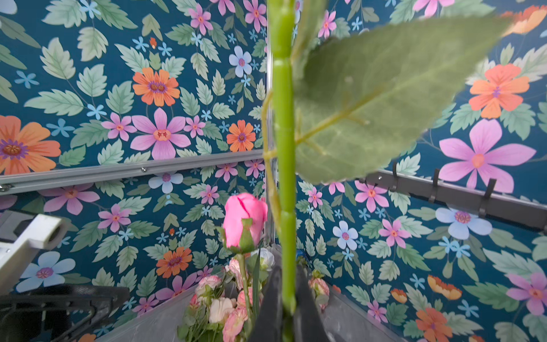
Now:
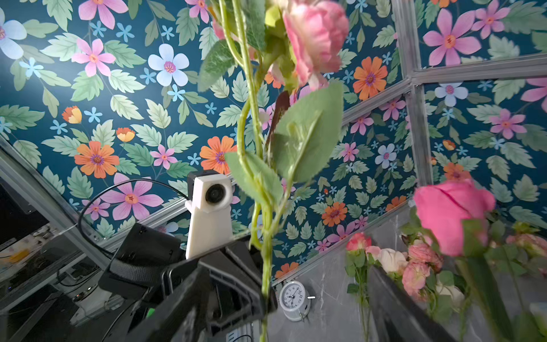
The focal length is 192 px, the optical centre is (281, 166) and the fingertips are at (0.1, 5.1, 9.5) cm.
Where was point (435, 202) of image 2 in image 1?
[233, 206]
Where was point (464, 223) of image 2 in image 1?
[243, 221]
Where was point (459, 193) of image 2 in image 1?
[248, 201]
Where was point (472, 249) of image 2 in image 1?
[245, 242]
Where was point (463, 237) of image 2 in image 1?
[241, 232]
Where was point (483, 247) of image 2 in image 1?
[253, 242]
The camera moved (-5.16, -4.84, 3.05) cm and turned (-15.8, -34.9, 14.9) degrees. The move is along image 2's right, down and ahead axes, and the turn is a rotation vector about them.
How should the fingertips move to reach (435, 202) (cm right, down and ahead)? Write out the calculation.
Match in image 1: (233, 206)
Lens distortion: small
With the camera's turn undone = (233, 206) rotated by (15.8, 34.9, -14.9) degrees = (359, 147)
Disparity in x = 359 - 435 = -76 px
Pixels from centre = 359 - 281 = 78 px
Depth = (focal length * move right - pixels from centre * move ahead) / disparity = (192 * (-5.16) - 78 * 3.05) / (-76) = (-990.72 - 237.9) / (-76) = -1228.62 / (-76) = 16.2 cm
Right of the camera: about 12.9 cm
Down from the camera: about 2.8 cm
From the fingertips = (right, down, depth) - fingertips = (12.9, 2.8, 16.2) - (0.1, 5.1, 9.5) = (12.8, -2.3, 6.7) cm
Would closing now pinch that exact spot? no
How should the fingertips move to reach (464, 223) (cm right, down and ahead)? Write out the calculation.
Match in image 1: (243, 221)
Lens distortion: small
With the camera's turn undone = (243, 221) rotated by (15.8, 34.9, -14.9) degrees = (373, 160)
Disparity in x = 373 - 464 = -91 px
Pixels from centre = 373 - 281 = 92 px
Depth = (focal length * move right - pixels from centre * move ahead) / disparity = (192 * (-5.16) - 92 * 3.05) / (-91) = (-990.72 - 280.6) / (-91) = -1271.32 / (-91) = 14.0 cm
Right of the camera: about 13.3 cm
Down from the camera: about 3.9 cm
From the fingertips = (right, down, depth) - fingertips = (13.3, 3.9, 14.0) - (0.1, 5.1, 9.5) = (13.2, -1.2, 4.5) cm
Would closing now pinch that exact spot? no
